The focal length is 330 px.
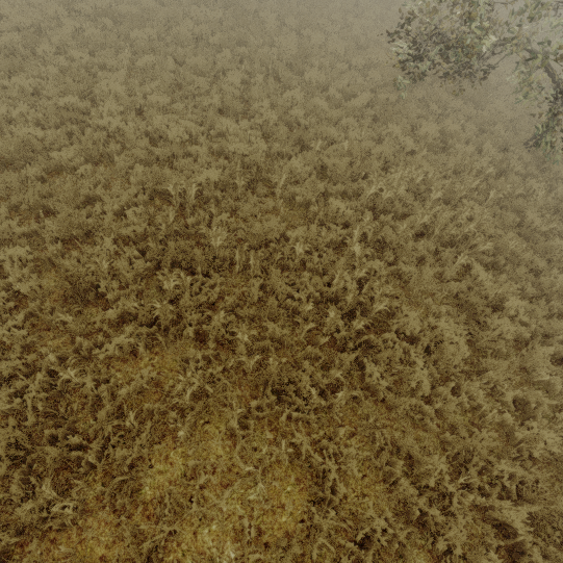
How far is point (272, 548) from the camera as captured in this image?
4.30m

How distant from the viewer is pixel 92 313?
5.82 m

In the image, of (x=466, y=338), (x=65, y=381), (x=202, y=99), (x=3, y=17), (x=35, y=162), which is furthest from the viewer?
(x=3, y=17)

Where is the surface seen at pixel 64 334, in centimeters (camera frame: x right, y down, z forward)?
(-351, 85, 549)

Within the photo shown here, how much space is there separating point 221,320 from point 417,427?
3.70 meters

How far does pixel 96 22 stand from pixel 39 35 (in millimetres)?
2075

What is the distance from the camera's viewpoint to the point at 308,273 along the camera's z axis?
6.44 meters

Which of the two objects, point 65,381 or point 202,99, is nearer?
point 65,381

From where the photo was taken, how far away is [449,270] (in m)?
7.45

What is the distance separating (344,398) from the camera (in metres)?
5.31

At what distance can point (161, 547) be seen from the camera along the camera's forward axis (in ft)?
13.7

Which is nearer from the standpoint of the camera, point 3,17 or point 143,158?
point 143,158

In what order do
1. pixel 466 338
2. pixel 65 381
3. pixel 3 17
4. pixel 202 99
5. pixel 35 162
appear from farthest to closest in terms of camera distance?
pixel 3 17, pixel 202 99, pixel 35 162, pixel 466 338, pixel 65 381

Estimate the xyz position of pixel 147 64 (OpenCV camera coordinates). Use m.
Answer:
(-4.01, -6.53, 9.88)

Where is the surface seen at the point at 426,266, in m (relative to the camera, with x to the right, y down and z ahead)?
(2.97, -0.31, 6.76)

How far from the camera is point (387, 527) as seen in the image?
4276 millimetres

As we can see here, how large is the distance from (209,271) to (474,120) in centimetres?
1141

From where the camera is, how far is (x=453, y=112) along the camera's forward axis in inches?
475

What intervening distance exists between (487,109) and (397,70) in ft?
12.7

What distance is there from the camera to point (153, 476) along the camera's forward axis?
4.66m

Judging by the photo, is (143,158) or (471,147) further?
(471,147)

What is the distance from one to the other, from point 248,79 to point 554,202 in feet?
32.3

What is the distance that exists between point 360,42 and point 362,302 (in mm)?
13123
